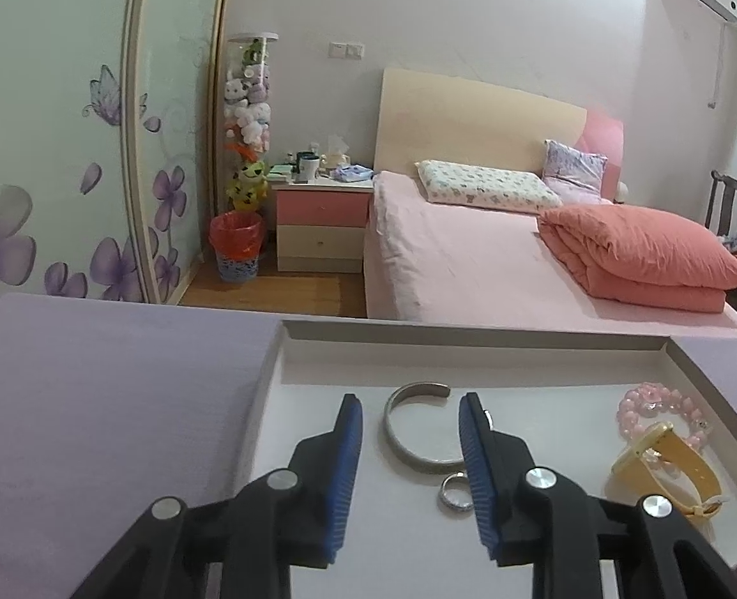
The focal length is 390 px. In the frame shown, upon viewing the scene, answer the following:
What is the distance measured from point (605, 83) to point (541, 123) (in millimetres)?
575

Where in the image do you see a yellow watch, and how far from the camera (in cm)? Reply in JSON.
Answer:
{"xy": [668, 462], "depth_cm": 19.1}

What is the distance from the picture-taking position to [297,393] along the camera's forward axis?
0.244 m

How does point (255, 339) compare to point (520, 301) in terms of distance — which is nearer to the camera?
point (255, 339)

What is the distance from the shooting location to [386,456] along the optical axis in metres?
0.206

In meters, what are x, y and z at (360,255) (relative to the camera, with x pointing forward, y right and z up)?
(1.944, -0.041, 0.220)

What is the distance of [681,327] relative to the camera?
95.0 cm

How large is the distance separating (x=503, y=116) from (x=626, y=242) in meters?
1.221

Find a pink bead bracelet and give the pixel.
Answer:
(656, 405)

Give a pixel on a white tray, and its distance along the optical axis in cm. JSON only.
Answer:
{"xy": [311, 366], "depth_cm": 25.8}

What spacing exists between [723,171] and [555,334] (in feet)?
10.931

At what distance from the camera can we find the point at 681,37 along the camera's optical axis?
5.110 ft

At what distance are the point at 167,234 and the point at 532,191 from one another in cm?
166.6

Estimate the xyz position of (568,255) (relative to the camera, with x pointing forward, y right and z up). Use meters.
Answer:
(1.252, 0.698, 0.159)

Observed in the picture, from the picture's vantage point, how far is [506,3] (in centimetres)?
159.9

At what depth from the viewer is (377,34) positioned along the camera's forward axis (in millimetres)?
1706

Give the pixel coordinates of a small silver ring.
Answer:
(455, 494)

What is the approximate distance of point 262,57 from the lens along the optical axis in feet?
5.182

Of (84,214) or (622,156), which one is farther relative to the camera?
(622,156)

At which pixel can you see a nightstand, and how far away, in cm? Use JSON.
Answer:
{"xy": [320, 226], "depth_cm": 185.1}

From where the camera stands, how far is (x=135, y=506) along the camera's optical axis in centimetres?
15.9

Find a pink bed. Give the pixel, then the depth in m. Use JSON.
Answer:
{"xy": [477, 264], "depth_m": 1.174}

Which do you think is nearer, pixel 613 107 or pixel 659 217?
pixel 659 217
